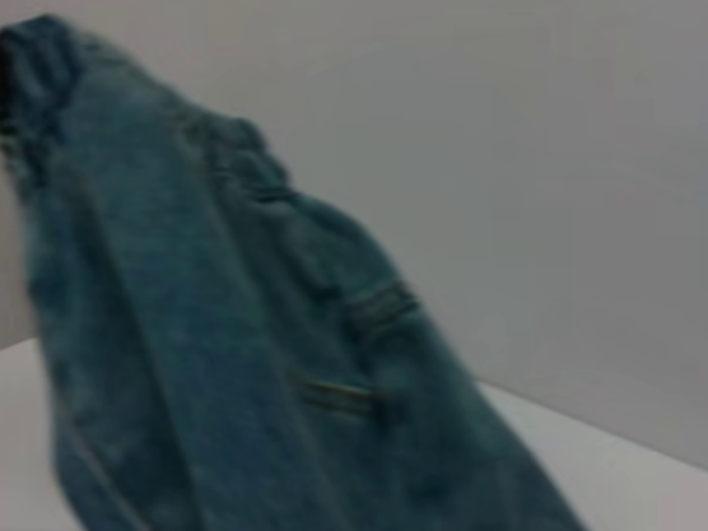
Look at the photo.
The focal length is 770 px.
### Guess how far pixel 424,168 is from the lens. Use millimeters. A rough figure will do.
439

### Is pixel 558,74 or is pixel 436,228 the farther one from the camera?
pixel 436,228

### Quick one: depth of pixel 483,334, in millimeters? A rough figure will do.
454

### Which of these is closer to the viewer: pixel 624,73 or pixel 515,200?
pixel 624,73

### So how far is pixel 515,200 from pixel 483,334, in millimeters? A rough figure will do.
94

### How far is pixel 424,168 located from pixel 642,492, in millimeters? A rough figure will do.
204

